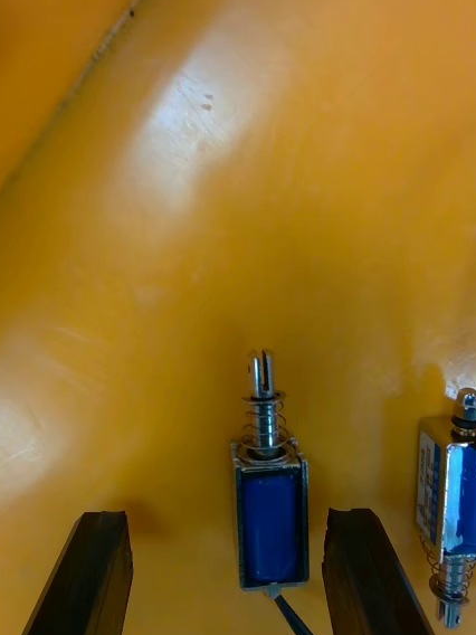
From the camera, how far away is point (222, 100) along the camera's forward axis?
0.09m

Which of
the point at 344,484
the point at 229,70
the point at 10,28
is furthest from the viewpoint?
the point at 344,484

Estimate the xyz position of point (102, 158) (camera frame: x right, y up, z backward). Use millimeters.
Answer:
(-28, 33, -91)

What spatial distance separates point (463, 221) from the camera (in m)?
0.10

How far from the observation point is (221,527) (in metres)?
0.11

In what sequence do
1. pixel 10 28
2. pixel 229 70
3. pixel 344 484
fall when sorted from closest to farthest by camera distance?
pixel 10 28 → pixel 229 70 → pixel 344 484

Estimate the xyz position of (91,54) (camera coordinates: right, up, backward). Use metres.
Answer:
(-0.029, 0.052, -0.085)

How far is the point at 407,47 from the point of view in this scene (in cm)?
8.7

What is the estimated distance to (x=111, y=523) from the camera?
0.09 m

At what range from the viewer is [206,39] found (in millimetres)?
86

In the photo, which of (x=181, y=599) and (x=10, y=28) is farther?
(x=181, y=599)

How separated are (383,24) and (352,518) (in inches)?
4.02

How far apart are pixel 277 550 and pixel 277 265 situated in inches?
2.43

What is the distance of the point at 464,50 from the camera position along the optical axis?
0.09 metres

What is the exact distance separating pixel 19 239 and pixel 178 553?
0.285ft

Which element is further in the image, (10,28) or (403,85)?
(403,85)

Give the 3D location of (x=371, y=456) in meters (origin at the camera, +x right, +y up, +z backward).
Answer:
(0.033, -0.034, -0.108)

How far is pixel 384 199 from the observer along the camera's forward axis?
94 millimetres

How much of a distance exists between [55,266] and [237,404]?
0.05 meters

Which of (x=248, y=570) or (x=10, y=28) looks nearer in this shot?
(x=10, y=28)

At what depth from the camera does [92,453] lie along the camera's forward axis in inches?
4.18

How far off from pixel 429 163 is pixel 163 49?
0.195 ft

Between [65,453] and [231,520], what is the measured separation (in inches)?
1.76
